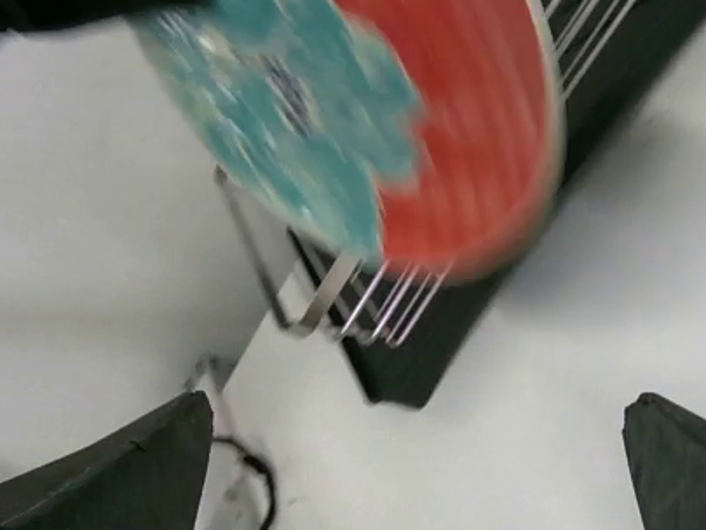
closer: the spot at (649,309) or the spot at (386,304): spot at (649,309)
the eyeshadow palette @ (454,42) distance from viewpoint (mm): not visible
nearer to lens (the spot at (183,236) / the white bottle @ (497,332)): not in view
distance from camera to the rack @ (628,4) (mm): 436
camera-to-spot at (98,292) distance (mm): 850
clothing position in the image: clothing not visible
